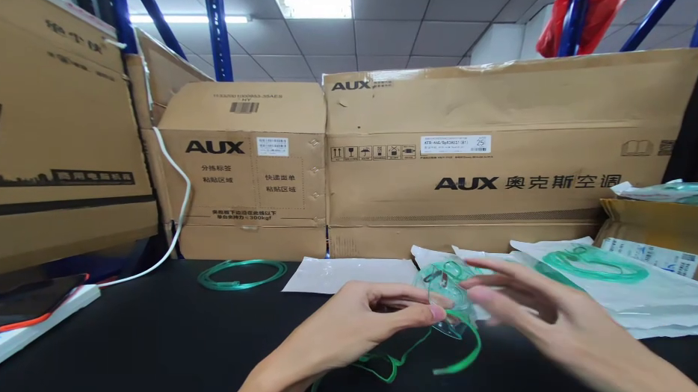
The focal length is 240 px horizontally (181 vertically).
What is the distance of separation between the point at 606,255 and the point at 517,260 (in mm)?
151

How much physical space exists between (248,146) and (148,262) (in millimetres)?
418

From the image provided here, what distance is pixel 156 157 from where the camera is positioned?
554mm

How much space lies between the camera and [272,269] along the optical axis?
1.621ft

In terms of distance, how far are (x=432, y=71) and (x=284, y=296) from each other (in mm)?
649

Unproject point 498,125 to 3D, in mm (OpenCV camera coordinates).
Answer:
(304, -188, 481)

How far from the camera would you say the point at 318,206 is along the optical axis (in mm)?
539

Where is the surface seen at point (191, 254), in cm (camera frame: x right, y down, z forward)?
(-38.4, 19.3, 58.9)

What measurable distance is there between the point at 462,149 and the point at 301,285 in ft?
1.54

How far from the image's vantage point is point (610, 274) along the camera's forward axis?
35.3cm

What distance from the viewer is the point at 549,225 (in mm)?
495

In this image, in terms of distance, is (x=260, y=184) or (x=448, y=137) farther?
(x=260, y=184)

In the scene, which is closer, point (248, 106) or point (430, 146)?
point (430, 146)

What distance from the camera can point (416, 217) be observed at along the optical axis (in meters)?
0.52

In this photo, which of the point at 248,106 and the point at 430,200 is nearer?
the point at 430,200

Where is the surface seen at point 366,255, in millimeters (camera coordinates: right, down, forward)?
(42, 188, 544)

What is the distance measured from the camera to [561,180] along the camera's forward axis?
1.555 ft

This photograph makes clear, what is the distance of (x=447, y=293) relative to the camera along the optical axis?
209 millimetres

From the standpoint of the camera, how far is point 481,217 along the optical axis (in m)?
0.50

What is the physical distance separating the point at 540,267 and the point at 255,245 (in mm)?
622

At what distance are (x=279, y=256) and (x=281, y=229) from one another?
0.09m
